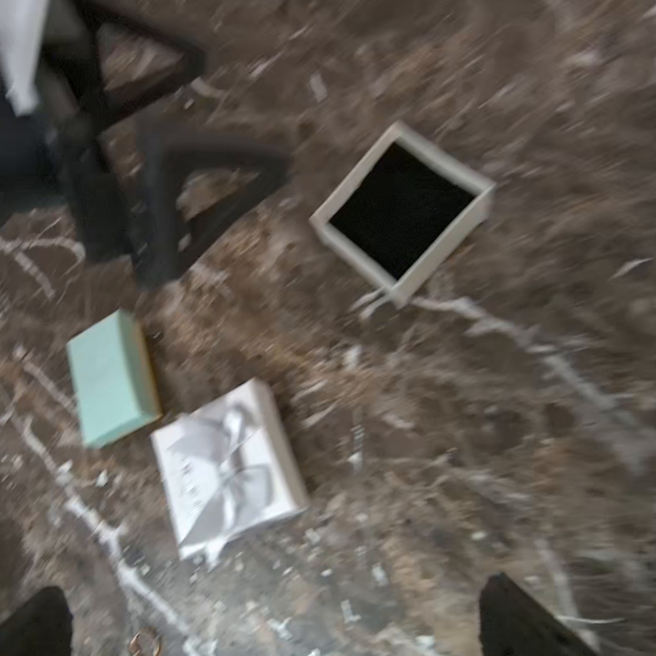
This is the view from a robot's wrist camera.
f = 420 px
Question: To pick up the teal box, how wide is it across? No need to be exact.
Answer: About 2 inches.

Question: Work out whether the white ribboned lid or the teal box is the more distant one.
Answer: The teal box.

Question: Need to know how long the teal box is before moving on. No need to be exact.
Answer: About 3 inches.

